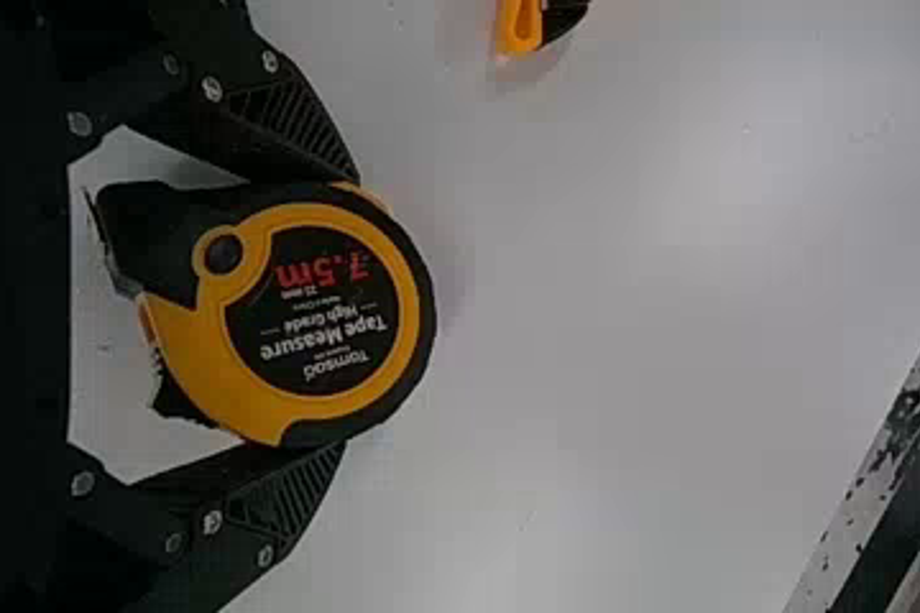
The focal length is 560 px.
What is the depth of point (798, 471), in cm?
32.7
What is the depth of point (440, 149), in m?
0.20
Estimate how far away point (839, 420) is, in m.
0.34
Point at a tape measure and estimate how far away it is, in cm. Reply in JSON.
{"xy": [272, 274], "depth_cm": 14.2}
